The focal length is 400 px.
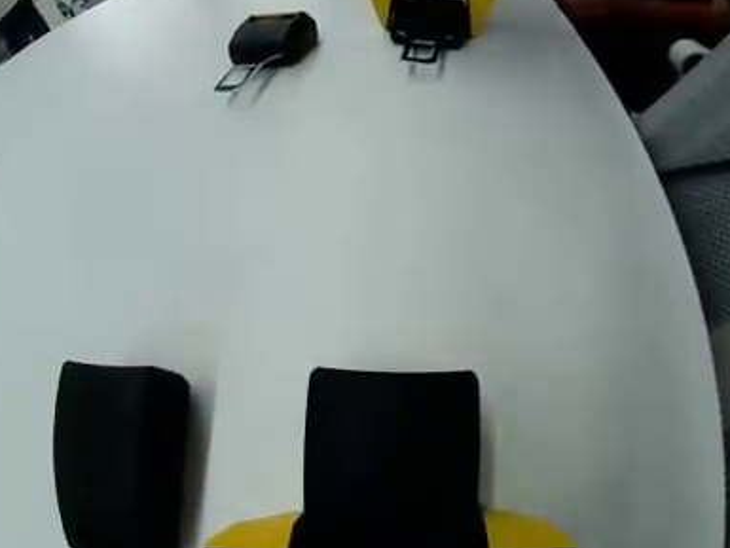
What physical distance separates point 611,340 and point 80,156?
1.062ft

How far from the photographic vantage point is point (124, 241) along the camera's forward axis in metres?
0.176

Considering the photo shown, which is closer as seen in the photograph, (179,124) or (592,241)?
(592,241)

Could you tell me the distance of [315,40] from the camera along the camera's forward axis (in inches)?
9.60

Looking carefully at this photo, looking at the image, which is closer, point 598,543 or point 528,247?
point 598,543

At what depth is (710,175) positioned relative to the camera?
16.0 cm

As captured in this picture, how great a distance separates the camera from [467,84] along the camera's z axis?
20.9 centimetres

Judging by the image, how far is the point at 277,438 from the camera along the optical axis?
0.418 ft

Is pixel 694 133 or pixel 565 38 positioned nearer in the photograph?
pixel 694 133

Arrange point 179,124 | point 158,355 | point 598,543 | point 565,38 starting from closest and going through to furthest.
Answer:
point 598,543 < point 158,355 < point 179,124 < point 565,38

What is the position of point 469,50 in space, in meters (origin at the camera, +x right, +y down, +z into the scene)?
(0.065, -0.148, 0.228)

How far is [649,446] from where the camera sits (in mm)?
112

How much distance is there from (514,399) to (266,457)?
8.8 centimetres

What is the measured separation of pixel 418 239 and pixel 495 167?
0.183 ft

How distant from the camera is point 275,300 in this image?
0.152 meters

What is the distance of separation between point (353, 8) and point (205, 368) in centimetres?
28.3

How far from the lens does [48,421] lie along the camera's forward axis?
0.135 meters

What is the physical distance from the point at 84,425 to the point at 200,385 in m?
0.048

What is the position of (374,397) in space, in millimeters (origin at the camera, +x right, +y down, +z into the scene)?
(2, 32, 102)

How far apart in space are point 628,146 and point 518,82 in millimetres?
74

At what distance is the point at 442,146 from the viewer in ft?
0.603

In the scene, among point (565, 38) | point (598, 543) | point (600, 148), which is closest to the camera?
point (598, 543)

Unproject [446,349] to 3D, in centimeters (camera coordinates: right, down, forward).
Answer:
(2.9, 2.7, 13.8)
